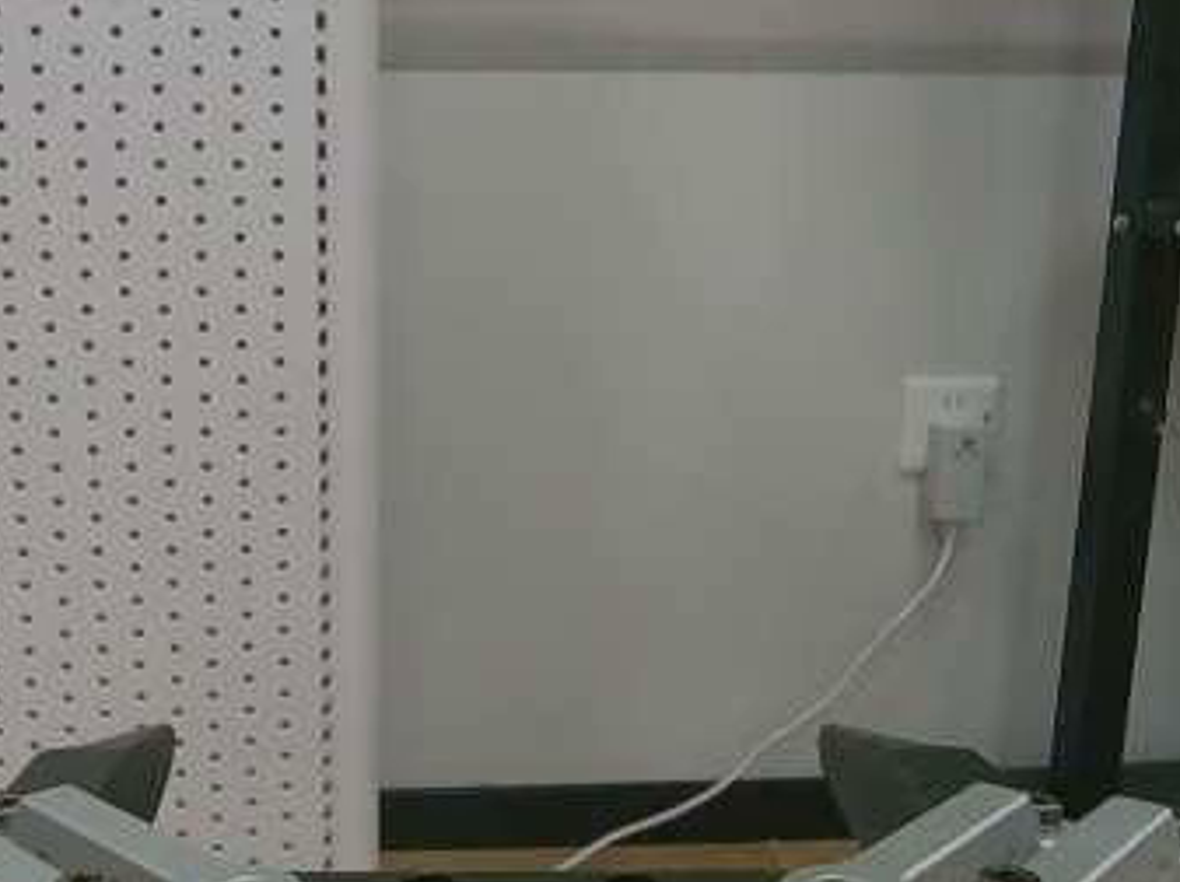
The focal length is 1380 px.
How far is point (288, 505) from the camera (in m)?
0.64
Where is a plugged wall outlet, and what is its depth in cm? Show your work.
Pixel: (940, 400)
Edge pixels: (905, 425), (996, 425)
Span in pixels = 996 - 905 = 91 px
True span ~ 7.9 cm
Depth = focal length * true span / span in pixels = 1380 * 7.9 / 91 = 119.8 cm
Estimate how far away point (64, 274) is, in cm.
60.6
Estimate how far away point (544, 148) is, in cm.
112.5
